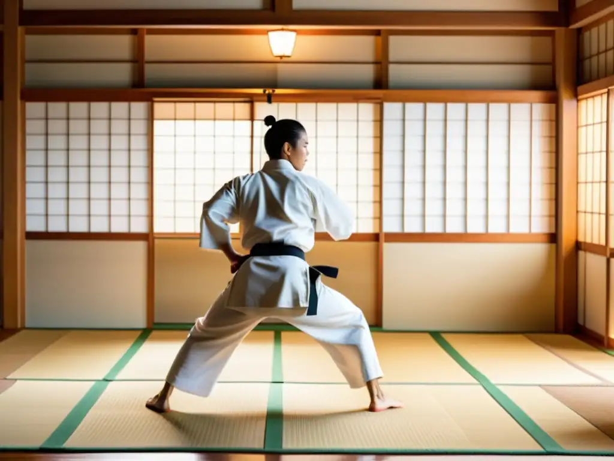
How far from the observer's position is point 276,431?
3.49 meters

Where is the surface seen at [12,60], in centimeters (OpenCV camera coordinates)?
(-222, -128, 593)

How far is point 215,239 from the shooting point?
3598 mm

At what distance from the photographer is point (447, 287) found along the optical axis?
6090mm

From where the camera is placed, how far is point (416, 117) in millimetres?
6070

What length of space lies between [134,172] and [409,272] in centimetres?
227

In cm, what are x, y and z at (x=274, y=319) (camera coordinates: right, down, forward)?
(-26, 70, 618)

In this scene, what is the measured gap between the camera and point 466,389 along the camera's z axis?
423cm

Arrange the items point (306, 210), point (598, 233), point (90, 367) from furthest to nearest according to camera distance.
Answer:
point (598, 233) > point (90, 367) > point (306, 210)

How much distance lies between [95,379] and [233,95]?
8.31 ft

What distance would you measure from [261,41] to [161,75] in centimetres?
82

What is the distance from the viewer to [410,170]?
6.09m

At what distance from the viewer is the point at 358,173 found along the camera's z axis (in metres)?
6.16

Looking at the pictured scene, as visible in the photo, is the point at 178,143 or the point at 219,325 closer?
the point at 219,325

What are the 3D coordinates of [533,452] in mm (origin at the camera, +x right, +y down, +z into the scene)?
(931, 911, 3238)

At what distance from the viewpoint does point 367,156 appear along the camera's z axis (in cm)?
616

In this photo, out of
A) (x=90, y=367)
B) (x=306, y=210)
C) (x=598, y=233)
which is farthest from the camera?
(x=598, y=233)

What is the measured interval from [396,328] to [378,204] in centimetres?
98

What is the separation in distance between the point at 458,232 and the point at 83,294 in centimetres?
295

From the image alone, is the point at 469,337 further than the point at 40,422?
Yes

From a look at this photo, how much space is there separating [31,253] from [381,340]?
9.14ft

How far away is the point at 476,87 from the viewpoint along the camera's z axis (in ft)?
20.1
